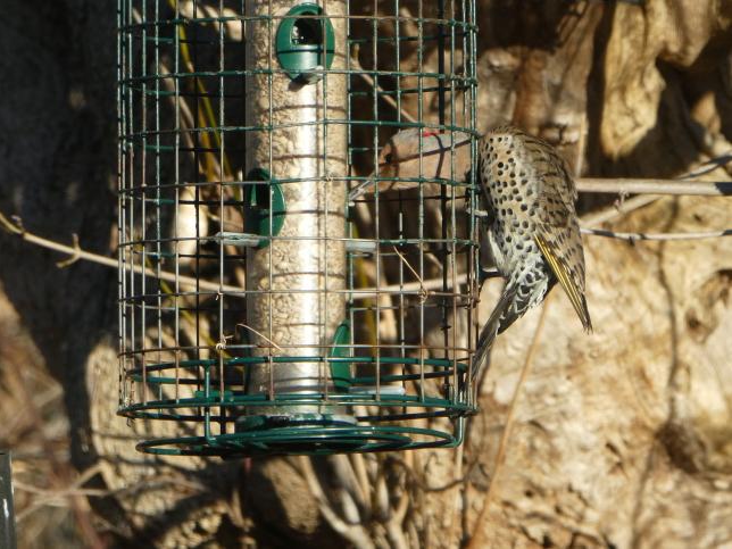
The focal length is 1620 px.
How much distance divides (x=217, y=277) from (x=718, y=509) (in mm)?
2429

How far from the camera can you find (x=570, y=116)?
22.4 ft

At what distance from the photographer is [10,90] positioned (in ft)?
26.7

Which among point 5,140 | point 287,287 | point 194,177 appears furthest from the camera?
point 5,140

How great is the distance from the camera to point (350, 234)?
5.87 m

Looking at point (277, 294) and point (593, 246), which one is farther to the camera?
point (593, 246)

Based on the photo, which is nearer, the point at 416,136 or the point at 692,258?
the point at 416,136

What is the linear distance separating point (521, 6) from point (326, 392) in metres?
2.19

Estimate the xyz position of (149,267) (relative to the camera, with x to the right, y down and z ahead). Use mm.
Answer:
(-926, -29, 6922)

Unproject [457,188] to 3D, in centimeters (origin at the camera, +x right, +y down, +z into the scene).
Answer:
(36, -34, 645)

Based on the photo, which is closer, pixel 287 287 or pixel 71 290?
pixel 287 287

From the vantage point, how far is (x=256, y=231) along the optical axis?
5.65 meters

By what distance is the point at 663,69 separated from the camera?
7301 millimetres

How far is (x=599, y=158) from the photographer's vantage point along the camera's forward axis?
7.14m

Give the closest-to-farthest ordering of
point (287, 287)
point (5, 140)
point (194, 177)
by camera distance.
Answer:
point (287, 287) → point (194, 177) → point (5, 140)

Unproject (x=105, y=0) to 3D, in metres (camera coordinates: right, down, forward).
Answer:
(-1.21, -1.27, 7.53)

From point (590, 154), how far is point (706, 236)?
110cm

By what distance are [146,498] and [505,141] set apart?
244 cm

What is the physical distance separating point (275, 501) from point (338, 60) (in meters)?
2.33

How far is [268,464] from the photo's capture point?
7.18 m

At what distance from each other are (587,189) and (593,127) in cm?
129

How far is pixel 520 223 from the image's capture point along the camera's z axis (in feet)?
21.2

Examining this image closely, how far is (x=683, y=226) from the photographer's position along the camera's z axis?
23.7ft
